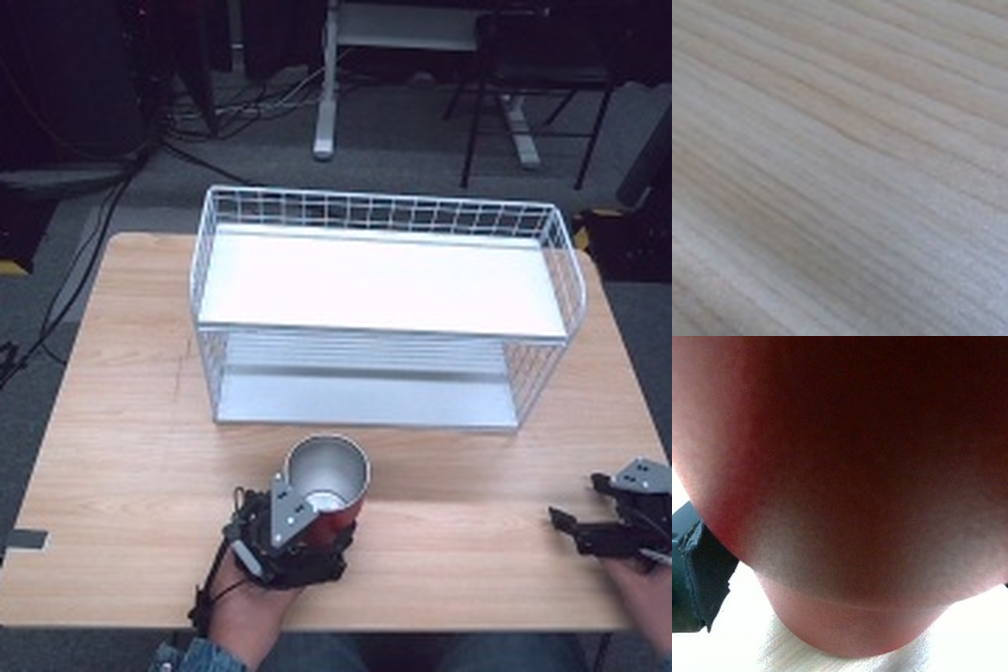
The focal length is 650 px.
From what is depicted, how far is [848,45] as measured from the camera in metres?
0.166

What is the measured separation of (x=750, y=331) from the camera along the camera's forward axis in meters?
0.123

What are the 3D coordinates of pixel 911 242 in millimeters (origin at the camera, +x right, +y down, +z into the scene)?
(15, 16, 134)

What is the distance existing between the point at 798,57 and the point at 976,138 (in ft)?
0.160

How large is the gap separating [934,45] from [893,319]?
7.4cm

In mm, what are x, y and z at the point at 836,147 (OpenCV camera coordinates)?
(-1, -4, 148)

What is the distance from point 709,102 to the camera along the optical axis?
15.6 cm

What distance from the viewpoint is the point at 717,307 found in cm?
12.6

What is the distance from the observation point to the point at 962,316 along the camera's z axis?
0.124 metres

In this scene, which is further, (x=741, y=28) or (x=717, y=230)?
(x=741, y=28)

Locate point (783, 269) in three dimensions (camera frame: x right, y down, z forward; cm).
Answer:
(-1.1, 2.1, 13.1)

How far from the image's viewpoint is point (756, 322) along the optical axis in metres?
0.124

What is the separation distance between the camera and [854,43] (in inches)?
6.55

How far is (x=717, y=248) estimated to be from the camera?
0.438 feet

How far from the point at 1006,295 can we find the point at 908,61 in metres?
0.065

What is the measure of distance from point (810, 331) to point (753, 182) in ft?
0.121

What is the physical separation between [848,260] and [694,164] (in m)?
0.042

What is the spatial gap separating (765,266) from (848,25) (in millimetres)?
71

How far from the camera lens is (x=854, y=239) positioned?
13.4 cm
